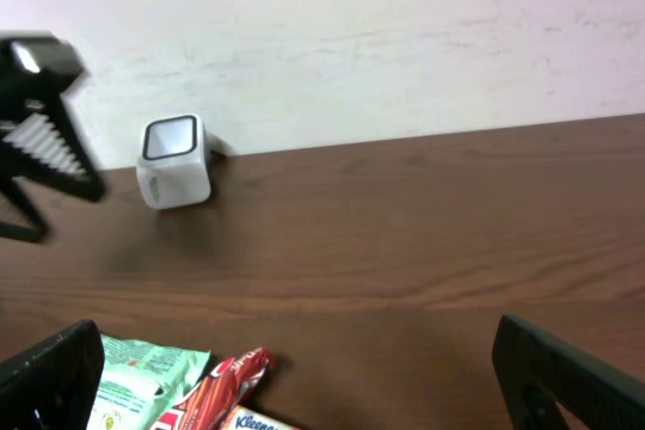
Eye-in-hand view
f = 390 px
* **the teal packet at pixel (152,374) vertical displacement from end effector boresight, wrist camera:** down 13.5 centimetres
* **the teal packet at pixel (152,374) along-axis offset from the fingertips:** 11.8 centimetres
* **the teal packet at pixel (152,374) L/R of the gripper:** left
